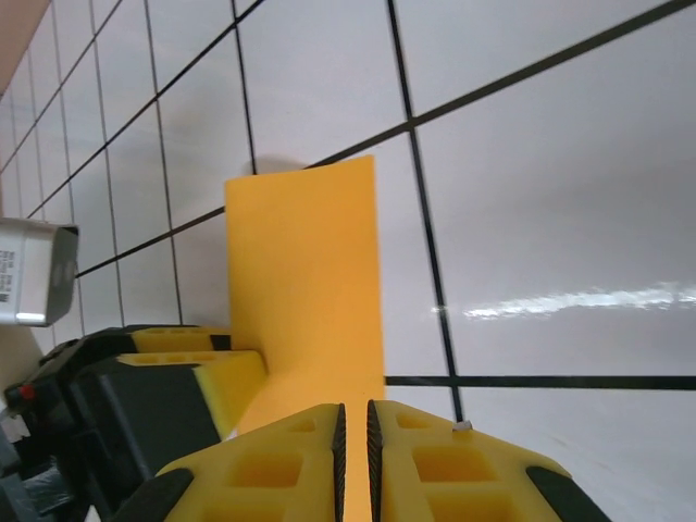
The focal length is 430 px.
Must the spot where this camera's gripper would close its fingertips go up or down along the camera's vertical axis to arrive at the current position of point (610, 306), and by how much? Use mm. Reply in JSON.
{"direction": "up", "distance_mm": 22}

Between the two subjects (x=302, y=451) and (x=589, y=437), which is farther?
(x=589, y=437)

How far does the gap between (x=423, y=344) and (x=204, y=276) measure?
0.523 ft

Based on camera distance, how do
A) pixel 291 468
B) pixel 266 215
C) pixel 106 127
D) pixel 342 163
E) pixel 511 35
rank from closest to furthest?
pixel 291 468
pixel 511 35
pixel 342 163
pixel 266 215
pixel 106 127

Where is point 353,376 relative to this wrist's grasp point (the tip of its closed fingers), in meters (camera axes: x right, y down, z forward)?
(0.001, 0.015, 0.099)

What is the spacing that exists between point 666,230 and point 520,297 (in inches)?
1.75

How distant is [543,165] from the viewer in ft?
0.448

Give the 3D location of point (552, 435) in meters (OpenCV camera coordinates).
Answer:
(0.066, 0.055, 0.137)

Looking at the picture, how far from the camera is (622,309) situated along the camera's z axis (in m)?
0.124

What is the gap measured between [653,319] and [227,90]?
233 millimetres

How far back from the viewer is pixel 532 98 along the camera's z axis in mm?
138

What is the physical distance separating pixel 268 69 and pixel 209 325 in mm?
155

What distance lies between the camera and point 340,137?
7.57 inches

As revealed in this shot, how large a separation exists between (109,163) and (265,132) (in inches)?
8.47

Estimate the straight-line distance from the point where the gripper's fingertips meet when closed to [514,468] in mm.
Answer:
38

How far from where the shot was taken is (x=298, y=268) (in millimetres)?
207

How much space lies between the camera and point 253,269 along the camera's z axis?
219 millimetres

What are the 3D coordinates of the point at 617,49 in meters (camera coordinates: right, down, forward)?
(0.078, -0.062, 0.122)

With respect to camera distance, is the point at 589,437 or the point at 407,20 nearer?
the point at 589,437

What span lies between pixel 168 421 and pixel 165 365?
2.2 cm

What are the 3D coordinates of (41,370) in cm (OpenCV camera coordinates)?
(-13.3, 4.6, 18.5)

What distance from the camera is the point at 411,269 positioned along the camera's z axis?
170 mm

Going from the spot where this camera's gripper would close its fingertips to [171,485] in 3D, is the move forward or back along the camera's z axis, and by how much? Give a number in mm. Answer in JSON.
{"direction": "back", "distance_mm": 33}

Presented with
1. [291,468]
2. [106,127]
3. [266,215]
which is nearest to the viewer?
[291,468]

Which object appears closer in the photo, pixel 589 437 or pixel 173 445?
pixel 589 437

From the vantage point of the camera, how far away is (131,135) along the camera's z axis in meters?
0.336

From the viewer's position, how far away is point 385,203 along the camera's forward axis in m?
0.177
